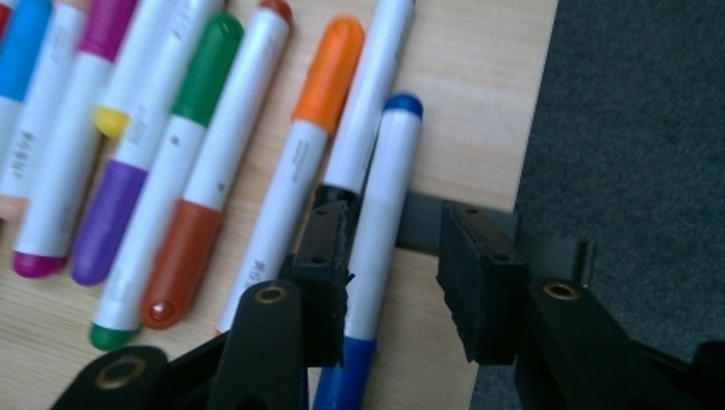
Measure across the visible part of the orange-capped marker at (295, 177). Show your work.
Actual span: about 1.4 cm
Edges: (275, 170), (312, 183)
Span in pixels = sqrt((312 - 275)^2 + (183 - 170)^2) = 39 px
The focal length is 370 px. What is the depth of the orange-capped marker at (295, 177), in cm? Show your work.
Distance from the camera = focal length * actual span / span in pixels = 370 * 1.4 / 39 = 13.3 cm
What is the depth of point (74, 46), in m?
0.151
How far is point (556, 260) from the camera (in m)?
0.155
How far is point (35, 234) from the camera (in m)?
0.139
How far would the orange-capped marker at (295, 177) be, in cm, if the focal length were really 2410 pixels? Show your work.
Distance from the camera = focal length * actual span / span in pixels = 2410 * 1.4 / 39 = 86.5 cm
